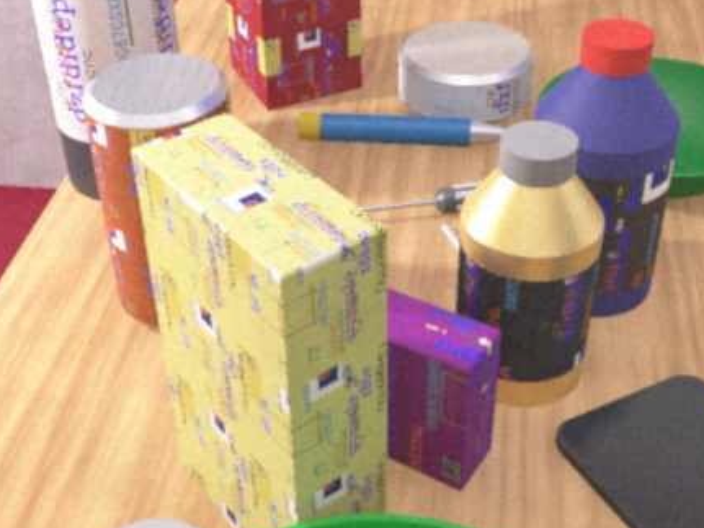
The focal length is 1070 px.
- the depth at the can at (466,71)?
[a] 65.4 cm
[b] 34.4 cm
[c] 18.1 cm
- [a]
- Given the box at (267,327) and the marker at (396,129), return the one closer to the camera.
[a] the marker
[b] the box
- [b]
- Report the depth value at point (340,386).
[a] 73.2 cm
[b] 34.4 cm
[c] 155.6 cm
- [b]
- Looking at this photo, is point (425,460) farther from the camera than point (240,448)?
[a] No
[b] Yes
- [b]
